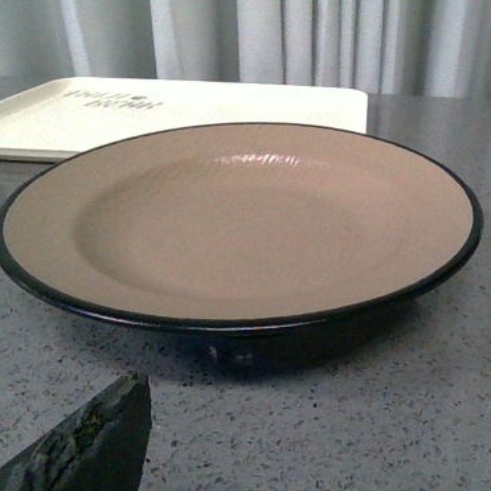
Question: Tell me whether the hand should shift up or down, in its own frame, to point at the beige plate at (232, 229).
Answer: Down.

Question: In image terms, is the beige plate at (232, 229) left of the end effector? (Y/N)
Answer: Y.

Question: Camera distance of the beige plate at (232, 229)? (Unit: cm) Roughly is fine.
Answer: 29 centimeters.

